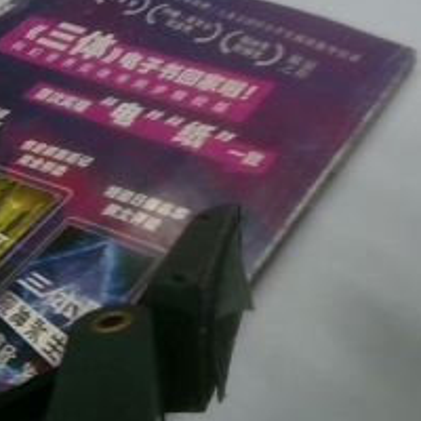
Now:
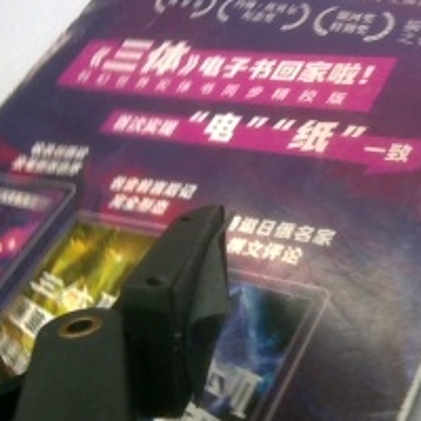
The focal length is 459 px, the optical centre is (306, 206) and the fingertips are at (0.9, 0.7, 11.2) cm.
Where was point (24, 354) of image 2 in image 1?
out of view
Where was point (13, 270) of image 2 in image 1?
out of view
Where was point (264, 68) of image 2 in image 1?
[172, 71]
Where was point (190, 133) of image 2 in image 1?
[98, 114]
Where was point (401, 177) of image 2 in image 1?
[248, 178]
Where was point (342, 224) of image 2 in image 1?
[195, 205]
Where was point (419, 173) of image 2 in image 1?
[262, 177]
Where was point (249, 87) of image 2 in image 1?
[156, 84]
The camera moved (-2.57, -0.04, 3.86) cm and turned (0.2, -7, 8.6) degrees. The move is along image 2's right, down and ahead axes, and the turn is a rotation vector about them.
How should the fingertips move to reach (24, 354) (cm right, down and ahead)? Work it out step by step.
Match in image 1: out of view, so can't triangulate
Estimated depth: about 10.5 cm
Right of the camera = (x - centre x) * depth / focal length = (24 - 306) * 10.5 / 459 = -6.5 cm
Down from the camera = (y - centre y) * depth / focal length = (354 - 206) * 10.5 / 459 = 3.4 cm
From the fingertips = (right, down, depth) - fingertips = (-6.5, 3.4, 10.5) - (0.9, 0.7, 11.2) = (-7.4, 2.7, -0.7) cm
If I closed now, would that point be between the fingertips? no
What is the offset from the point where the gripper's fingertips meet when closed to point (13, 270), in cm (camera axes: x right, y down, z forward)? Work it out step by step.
Match in image 1: out of view, so can't triangulate
Estimated depth: about 14.2 cm
Right of the camera = (x - centre x) * depth / focal length = (13 - 306) * 14.2 / 459 = -9.1 cm
Down from the camera = (y - centre y) * depth / focal length = (270 - 206) * 14.2 / 459 = 2.0 cm
From the fingertips = (right, down, depth) - fingertips = (-9.1, 2.0, 14.2) - (0.9, 0.7, 11.2) = (-10.0, 1.3, 3.0) cm
If I closed now, would that point be between the fingertips? no
